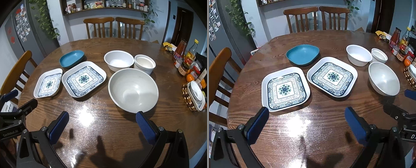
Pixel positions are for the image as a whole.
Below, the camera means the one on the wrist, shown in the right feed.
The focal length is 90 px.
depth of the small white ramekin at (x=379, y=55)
31.3 centimetres
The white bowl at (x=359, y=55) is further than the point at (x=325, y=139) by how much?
16.5 centimetres
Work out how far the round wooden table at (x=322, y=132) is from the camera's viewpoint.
19.8 centimetres
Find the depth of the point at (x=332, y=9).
85.8 centimetres
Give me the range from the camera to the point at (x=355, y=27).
124.1 centimetres
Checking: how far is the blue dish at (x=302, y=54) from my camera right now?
37.8 centimetres
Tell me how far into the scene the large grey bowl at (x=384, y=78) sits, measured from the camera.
26.6 centimetres
